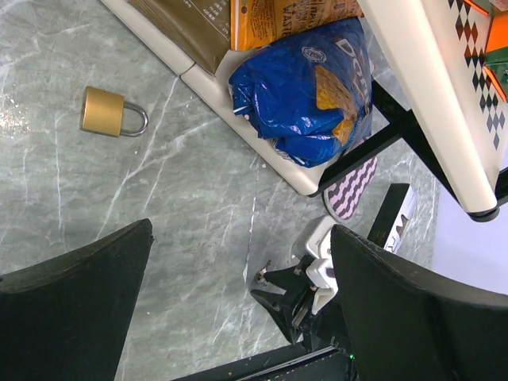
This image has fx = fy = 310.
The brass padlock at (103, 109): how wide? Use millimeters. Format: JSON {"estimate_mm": 37}
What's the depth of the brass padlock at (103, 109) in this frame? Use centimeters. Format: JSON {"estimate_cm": 26.8}
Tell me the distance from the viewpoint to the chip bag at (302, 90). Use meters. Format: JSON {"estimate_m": 0.296}
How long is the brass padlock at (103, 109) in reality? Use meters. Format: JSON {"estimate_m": 0.059}
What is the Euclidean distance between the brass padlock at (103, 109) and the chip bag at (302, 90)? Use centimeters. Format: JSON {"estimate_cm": 18.1}
